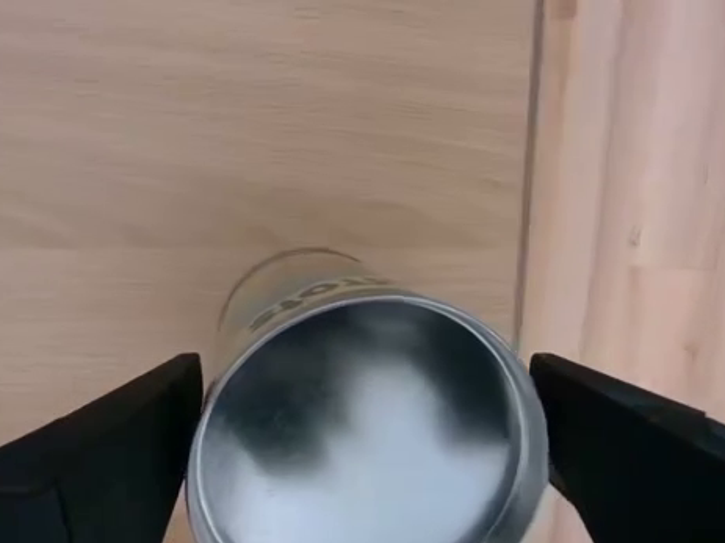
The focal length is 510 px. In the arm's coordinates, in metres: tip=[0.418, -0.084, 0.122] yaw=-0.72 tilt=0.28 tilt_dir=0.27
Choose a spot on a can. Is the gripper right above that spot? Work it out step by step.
Can: pixel (368, 431)
Going straight down, the gripper lands at: (374, 370)
Error right in the picture ≈ -0.005 m
Error up in the picture ≈ -0.008 m
Picture right, in the arm's axes = (cos(yaw), sin(yaw)) = (cos(-0.72), sin(-0.72)) = (0.752, -0.659)
Picture up, in the arm's axes = (-sin(yaw), cos(yaw)) = (0.659, 0.752)
Move = error right × picture right + error up × picture up = -0.005 × (0.752, -0.659) + (-0.008) × (0.659, 0.752) = (-0.009, -0.003) m
New position = tip + move = (0.418, -0.084) + (-0.009, -0.003) = (0.409, -0.087) m
Length of the move = √((-0.009)² + (-0.003)²) = 0.009 m
Lined up (within 0.02 m)? 0.009 < 0.02, so yes
